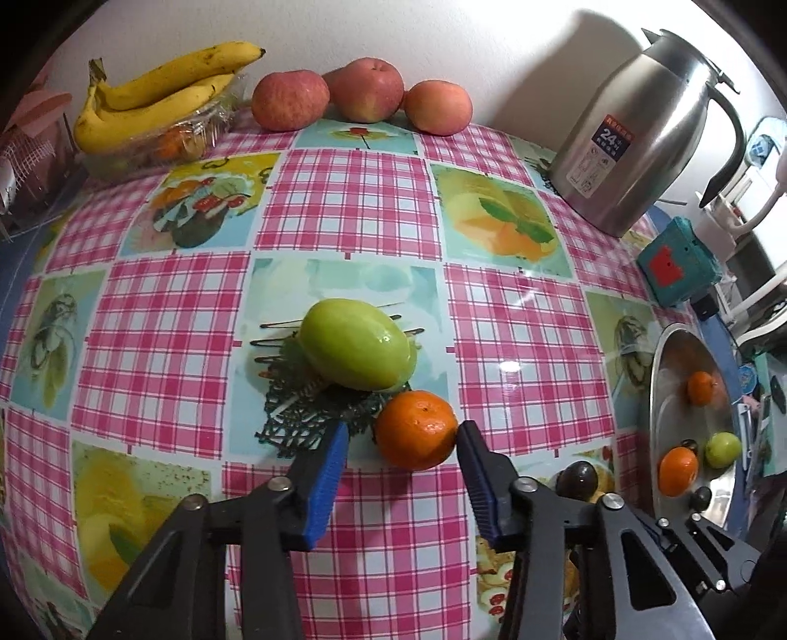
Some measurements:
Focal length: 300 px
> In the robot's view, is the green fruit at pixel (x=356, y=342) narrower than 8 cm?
Yes.
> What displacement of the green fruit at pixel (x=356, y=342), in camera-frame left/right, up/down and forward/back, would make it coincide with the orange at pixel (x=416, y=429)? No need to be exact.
Right 2 cm, down 3 cm, back 1 cm.
